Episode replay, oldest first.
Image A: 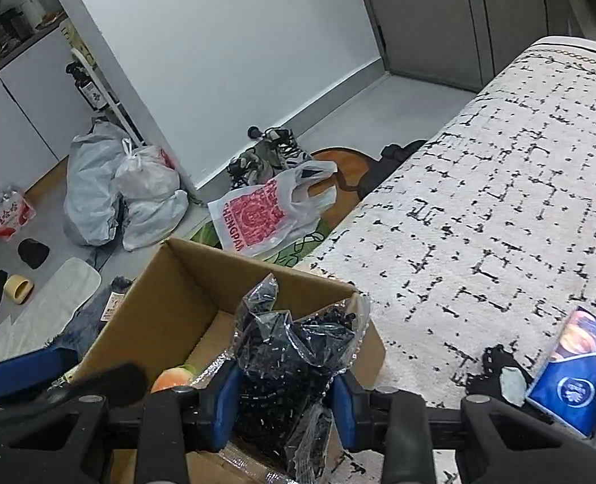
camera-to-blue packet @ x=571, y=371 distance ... 0.2 m
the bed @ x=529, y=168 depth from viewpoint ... 0.4 m
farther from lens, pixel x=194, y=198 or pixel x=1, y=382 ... pixel x=194, y=198
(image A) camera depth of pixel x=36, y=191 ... 2.0 m
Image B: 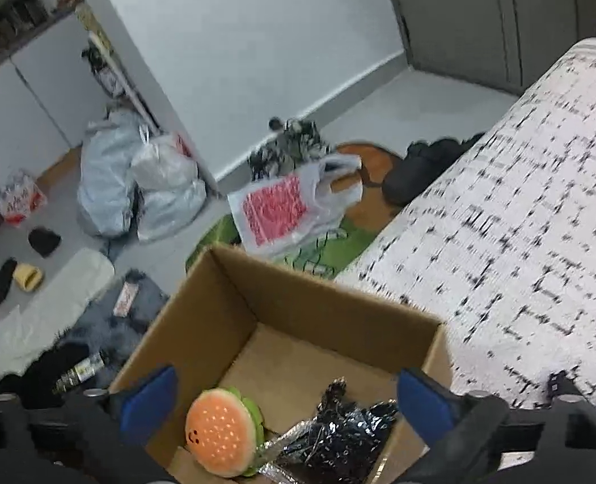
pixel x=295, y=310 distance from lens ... 0.3 m
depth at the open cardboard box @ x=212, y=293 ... 0.3 m
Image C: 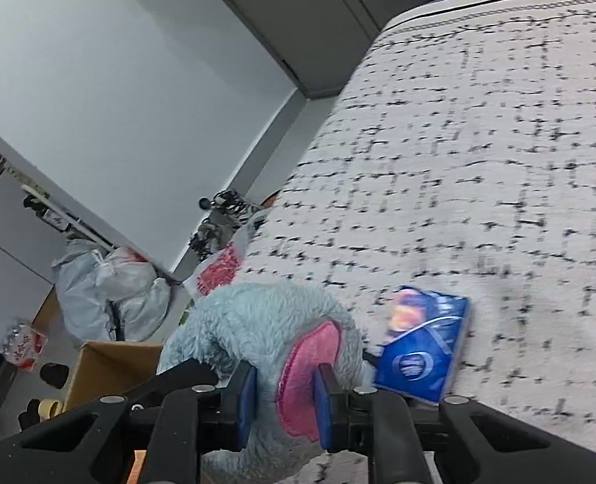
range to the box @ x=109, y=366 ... 0.4 m
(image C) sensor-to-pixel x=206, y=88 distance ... 1.4 m
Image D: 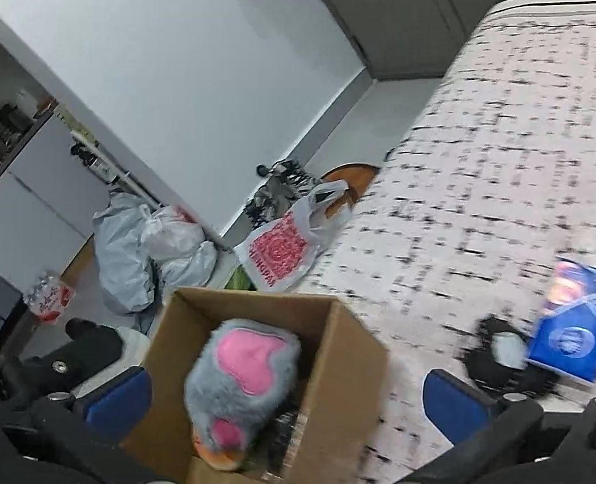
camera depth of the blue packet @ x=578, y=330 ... 0.2 m
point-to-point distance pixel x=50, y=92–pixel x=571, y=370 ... 1.4 m
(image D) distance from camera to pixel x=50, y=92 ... 1.1 m
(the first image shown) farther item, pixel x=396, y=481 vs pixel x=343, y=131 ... pixel x=343, y=131
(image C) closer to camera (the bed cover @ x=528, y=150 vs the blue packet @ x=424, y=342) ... the blue packet
